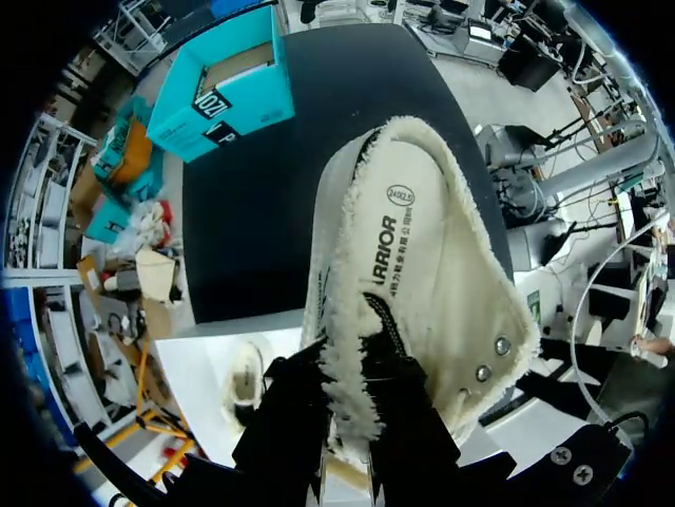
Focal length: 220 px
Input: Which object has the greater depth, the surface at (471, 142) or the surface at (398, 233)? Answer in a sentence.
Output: The surface at (471, 142) is further.
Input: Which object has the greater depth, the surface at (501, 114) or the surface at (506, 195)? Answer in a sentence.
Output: The surface at (501, 114) is further.
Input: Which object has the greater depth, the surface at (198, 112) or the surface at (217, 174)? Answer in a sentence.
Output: The surface at (217, 174) is further.
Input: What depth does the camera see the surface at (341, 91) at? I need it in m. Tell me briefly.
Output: 0.400 m, roughly.
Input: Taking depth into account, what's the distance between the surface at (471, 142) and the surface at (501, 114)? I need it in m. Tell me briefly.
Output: Close to 1.484 m.
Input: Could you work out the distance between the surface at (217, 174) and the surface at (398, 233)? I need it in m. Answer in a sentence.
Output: The distance is about 0.450 m.
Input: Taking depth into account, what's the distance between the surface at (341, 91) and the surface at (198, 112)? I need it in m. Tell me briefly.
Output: Best guess: 0.309 m.
